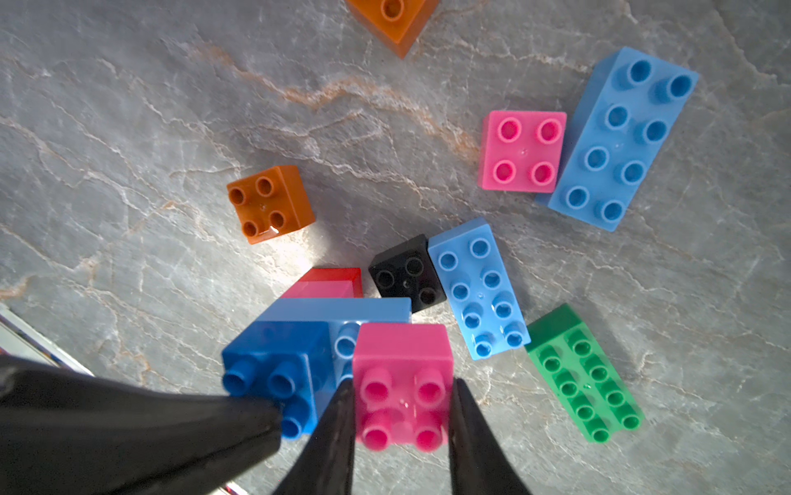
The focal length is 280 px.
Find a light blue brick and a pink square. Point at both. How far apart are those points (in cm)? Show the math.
Light blue brick: at (638, 90), depth ≈ 11.2 cm
Pink square: at (523, 136), depth ≈ 12.0 cm
Offset across the image ≈ 4.6 cm
Depth offset = 12.0 - 11.2 = 0.8 cm
Straight-line distance = sqrt(offset across the image^2 + depth offset^2) = sqrt(4.6^2 + 0.8^2) = 4.7 cm
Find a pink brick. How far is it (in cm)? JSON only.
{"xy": [402, 363], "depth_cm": 8.4}
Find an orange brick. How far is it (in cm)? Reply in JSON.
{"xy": [267, 196], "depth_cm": 13.5}
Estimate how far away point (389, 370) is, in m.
0.09
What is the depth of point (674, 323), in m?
0.15
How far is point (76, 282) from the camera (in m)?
0.19
